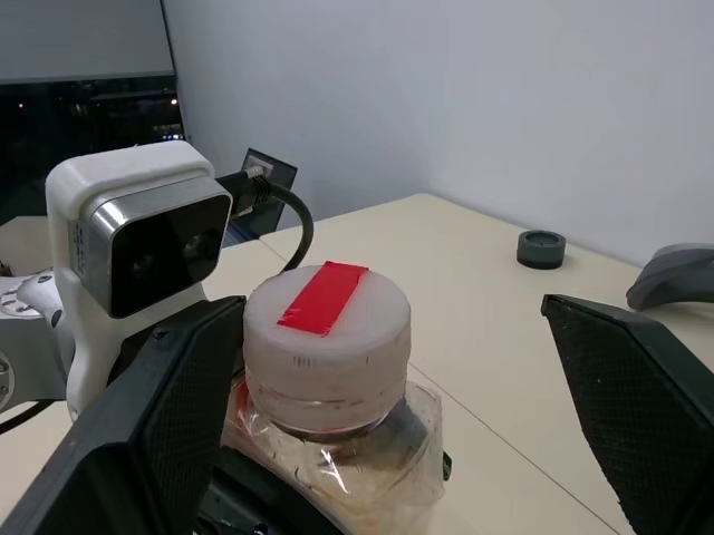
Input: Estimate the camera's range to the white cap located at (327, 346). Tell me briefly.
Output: It's about 3.6 inches away.
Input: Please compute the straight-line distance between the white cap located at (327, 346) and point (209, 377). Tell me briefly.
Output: Looks like 1.0 inches.
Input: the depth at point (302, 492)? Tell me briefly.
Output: 4.6 inches from the camera.
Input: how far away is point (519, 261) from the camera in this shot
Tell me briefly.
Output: About 24.6 inches.
